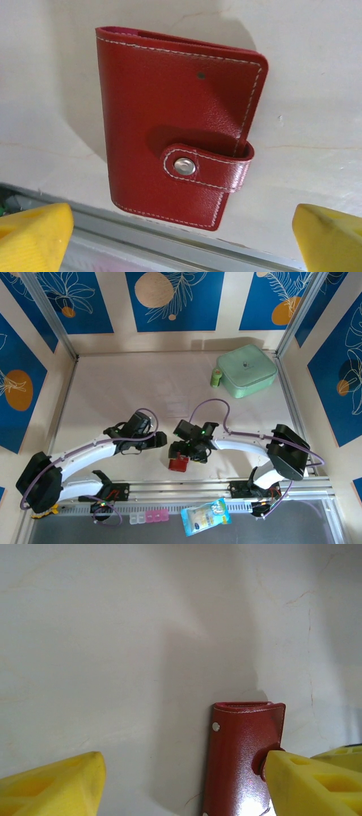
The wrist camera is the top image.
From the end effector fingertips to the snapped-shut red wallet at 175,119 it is 0.041 m.
